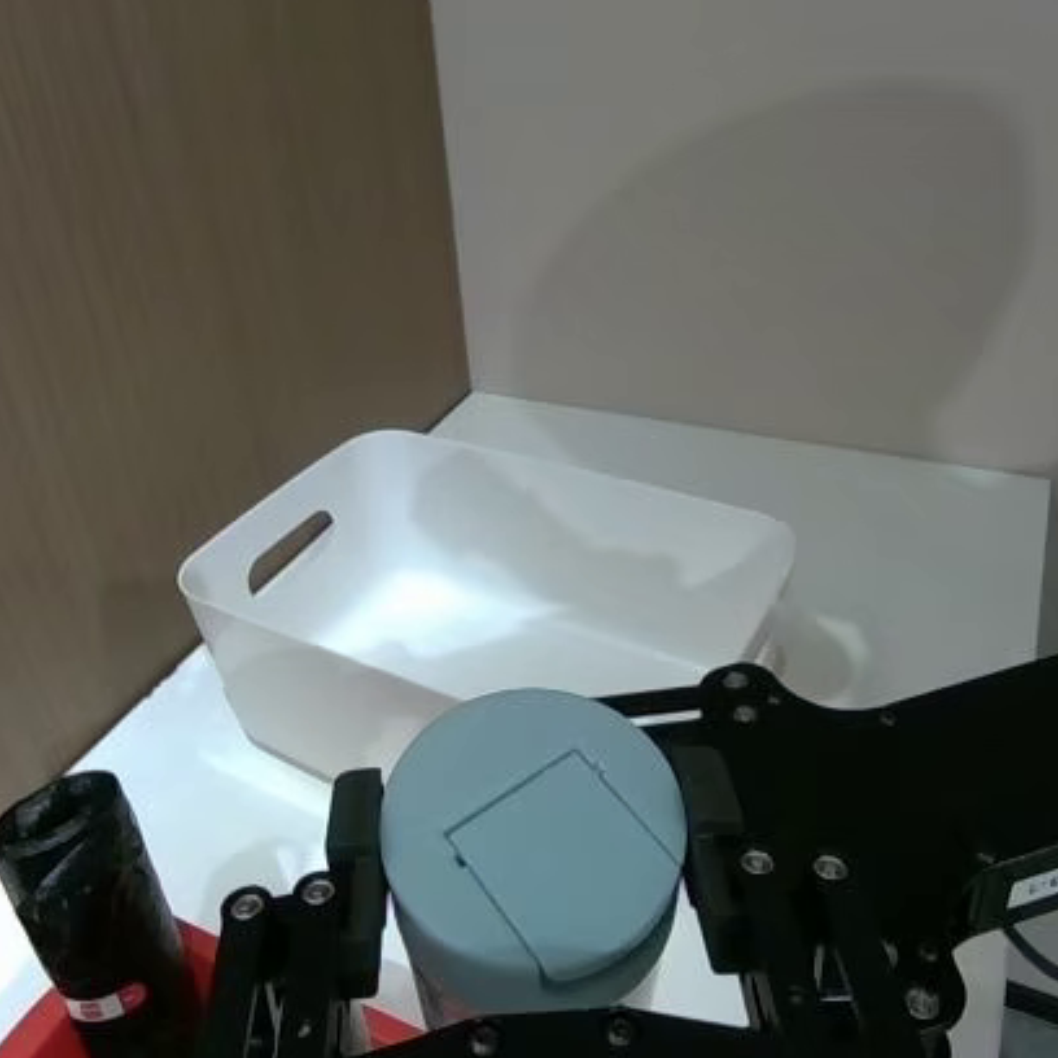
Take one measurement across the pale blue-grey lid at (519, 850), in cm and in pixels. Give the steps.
Real span ≈ 4.8 cm
Opposite edges: (385, 850), (683, 850)
Apparent span = 683 − 385 = 298 px
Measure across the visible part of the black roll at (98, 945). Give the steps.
Real span ≈ 4.7 cm
Opposite edges: (46, 969), (169, 915)
Apparent span = √((169 − 46)² + (969 − 915)²) = 134 px
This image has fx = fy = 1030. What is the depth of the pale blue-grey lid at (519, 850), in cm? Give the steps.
Distance = focal length × real span ÷ apparent span = 1030 × 4.8 ÷ 298 = 16.6 cm
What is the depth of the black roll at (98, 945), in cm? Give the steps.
Distance = focal length × real span ÷ apparent span = 1030 × 4.7 ÷ 134 = 36.1 cm
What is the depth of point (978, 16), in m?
0.633
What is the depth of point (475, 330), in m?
0.933
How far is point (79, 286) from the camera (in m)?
0.552
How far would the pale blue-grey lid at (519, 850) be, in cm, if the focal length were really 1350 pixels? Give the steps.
Distance = focal length × real span ÷ apparent span = 1350 × 4.8 ÷ 298 = 21.7 cm
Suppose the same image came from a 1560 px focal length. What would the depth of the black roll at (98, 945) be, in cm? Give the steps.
Distance = focal length × real span ÷ apparent span = 1560 × 4.7 ÷ 134 = 54.7 cm
